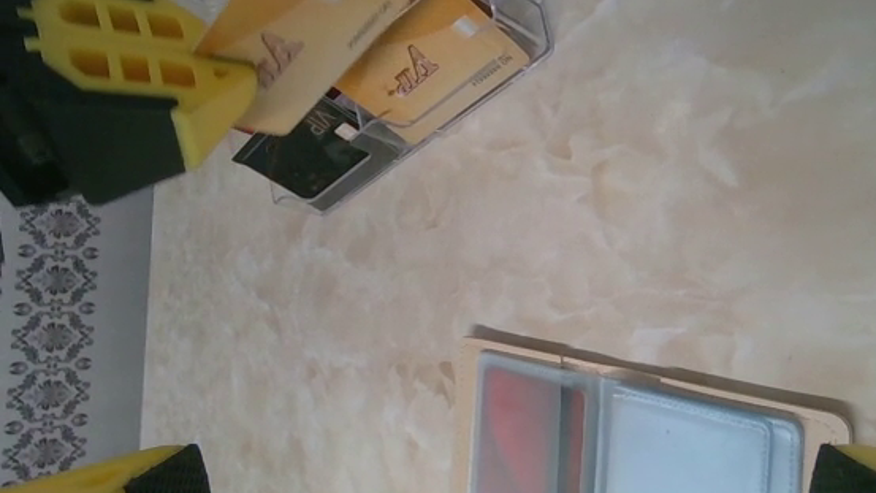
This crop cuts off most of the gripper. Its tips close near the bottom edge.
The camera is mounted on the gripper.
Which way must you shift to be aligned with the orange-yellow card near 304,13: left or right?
Left.
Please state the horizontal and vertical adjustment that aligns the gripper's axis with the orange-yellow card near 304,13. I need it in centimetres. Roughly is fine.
7 centimetres to the left, 5 centimetres up.
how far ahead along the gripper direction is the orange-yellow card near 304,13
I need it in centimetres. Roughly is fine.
15 centimetres.
